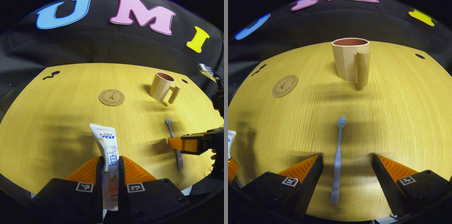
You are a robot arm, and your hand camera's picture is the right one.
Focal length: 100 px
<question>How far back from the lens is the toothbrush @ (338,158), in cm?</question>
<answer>Looks like 14.3 cm.</answer>
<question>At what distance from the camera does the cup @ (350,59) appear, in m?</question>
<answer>0.169 m.</answer>
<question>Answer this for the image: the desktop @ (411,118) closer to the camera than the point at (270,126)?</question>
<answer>Yes</answer>
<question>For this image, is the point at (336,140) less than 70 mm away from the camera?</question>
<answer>No</answer>
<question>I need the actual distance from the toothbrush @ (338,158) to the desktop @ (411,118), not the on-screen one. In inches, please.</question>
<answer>Best guess: 6.3 in.</answer>
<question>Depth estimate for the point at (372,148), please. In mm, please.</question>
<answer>The depth is 147 mm.</answer>
